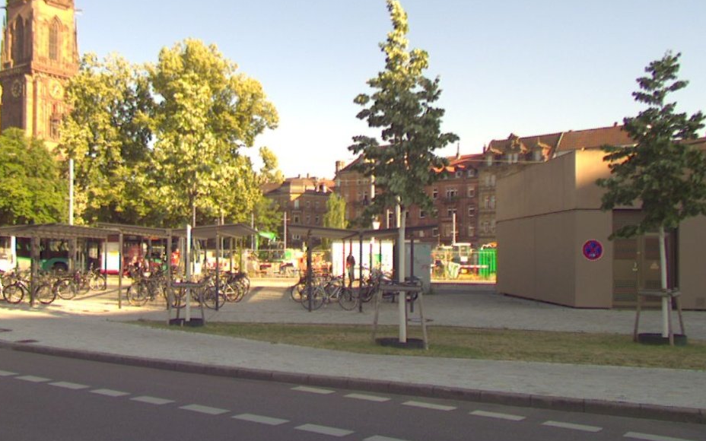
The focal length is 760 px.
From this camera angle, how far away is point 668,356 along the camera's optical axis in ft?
45.6

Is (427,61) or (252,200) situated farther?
(252,200)

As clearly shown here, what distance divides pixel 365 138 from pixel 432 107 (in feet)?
4.07

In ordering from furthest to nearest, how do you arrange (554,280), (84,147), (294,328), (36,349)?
(84,147)
(554,280)
(294,328)
(36,349)

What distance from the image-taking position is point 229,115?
2616 inches

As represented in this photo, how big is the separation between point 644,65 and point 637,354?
595 centimetres

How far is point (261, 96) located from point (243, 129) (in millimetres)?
3882

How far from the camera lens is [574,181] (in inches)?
938

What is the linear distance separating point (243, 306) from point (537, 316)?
29.3 feet

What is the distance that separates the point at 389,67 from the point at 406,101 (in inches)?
34.2

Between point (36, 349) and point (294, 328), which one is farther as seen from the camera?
point (294, 328)

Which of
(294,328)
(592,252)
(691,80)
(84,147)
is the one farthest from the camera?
(84,147)

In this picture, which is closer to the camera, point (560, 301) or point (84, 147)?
point (560, 301)

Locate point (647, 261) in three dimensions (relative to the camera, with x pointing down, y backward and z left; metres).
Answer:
(1.16, -23.99, -8.38)

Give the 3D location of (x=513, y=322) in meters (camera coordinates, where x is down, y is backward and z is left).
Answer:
(2.57, -20.55, -4.00)

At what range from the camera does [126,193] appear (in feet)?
213

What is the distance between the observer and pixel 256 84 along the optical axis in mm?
69601

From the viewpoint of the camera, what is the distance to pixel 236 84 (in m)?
64.2

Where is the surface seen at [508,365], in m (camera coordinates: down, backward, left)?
(1.98, -11.21, -2.12)

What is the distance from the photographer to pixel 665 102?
16.8m

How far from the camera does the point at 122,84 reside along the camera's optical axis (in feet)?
231

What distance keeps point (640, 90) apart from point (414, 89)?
5752mm

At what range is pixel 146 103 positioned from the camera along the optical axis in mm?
71330
